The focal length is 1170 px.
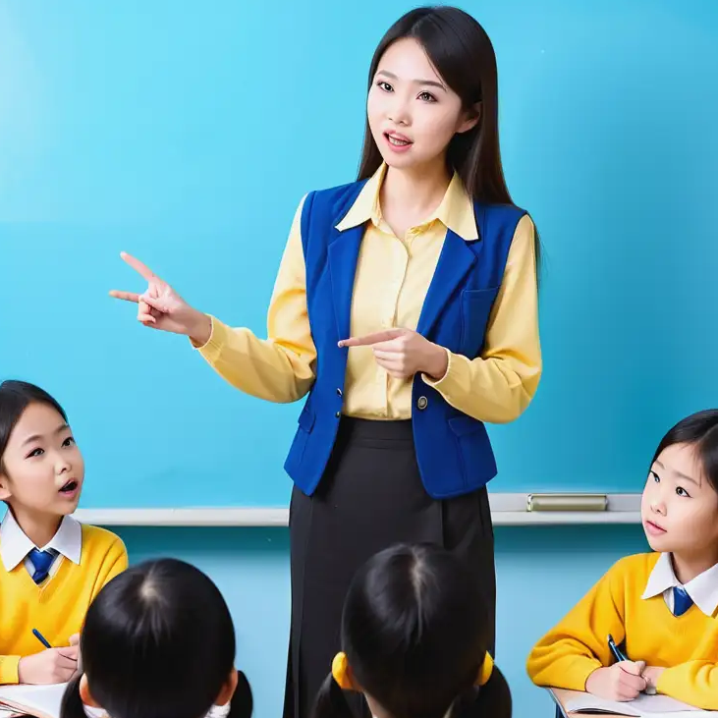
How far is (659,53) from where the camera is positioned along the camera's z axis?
2.69 m

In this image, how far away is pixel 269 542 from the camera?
9.07ft

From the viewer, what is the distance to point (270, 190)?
8.78ft

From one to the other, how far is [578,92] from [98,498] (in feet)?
4.75

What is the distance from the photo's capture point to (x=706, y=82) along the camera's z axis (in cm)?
270

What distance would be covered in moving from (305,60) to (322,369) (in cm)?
93

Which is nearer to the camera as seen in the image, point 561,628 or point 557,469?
point 561,628

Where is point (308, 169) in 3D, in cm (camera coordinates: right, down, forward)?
(-12, -44, 268)

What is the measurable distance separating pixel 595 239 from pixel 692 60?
464 mm

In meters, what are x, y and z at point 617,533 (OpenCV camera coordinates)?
(0.61, 0.42, 2.80)

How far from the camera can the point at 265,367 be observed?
2.02 meters

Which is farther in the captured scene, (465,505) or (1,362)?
(1,362)

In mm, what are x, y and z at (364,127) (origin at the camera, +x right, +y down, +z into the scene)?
(13, -532, 2675)

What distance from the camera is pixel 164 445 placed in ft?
8.87

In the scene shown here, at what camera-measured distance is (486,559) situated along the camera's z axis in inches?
81.2

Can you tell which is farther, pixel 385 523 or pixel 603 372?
pixel 603 372

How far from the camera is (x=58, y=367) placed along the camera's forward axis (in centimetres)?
269

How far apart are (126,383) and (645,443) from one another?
1.21 meters

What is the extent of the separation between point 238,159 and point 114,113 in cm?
30

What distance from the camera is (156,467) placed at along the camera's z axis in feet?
8.88

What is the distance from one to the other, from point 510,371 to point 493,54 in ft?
1.79
